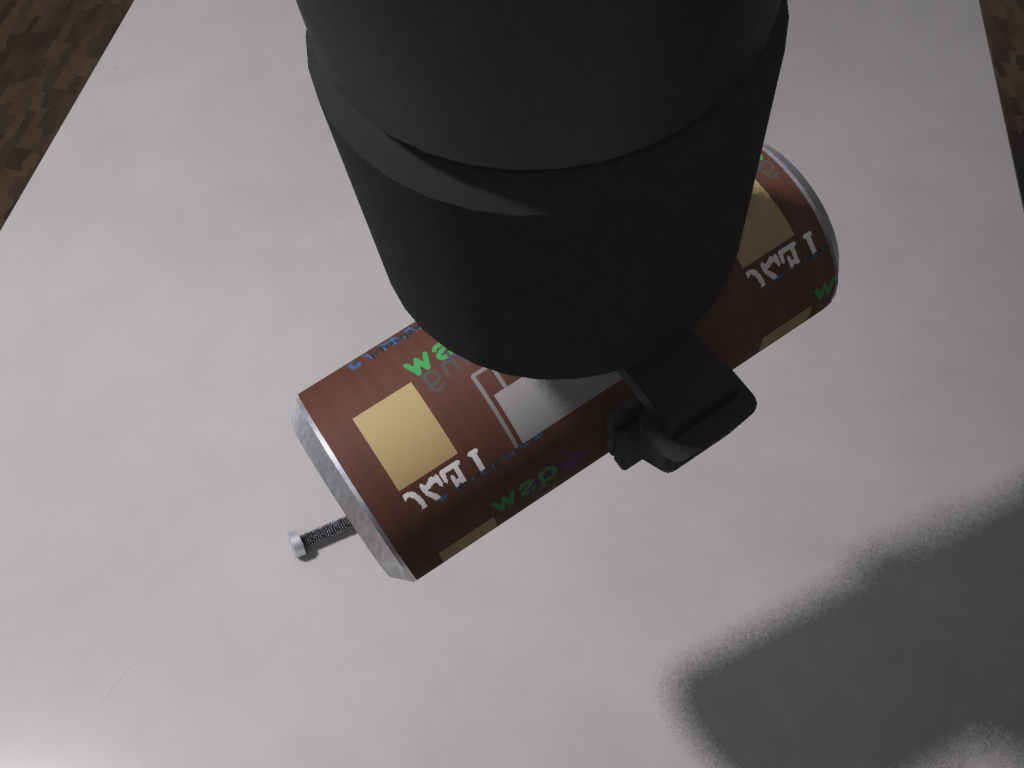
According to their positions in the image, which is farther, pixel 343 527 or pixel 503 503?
pixel 343 527

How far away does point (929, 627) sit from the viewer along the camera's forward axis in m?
0.426

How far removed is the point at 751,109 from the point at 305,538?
0.326 meters

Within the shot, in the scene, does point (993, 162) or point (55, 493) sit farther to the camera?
point (993, 162)

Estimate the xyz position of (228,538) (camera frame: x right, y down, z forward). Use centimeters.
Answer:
(-12.0, 6.5, 43.1)

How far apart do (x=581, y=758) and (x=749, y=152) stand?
11.69 inches

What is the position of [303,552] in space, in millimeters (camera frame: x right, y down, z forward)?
(-86, 70, 422)

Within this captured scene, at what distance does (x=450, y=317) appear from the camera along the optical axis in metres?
0.174

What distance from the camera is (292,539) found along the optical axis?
0.420 metres

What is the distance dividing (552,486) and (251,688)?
8.27 inches

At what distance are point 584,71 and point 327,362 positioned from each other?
38.5 centimetres

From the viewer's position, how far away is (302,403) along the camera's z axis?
0.766 ft

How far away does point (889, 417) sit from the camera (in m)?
0.486

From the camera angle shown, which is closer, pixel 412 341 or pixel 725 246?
pixel 725 246

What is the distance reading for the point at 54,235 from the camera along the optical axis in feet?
1.710

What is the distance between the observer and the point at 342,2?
0.113 metres

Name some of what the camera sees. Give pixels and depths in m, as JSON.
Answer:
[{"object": "bolt", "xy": [315, 535], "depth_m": 0.426}]

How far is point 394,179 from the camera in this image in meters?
0.139
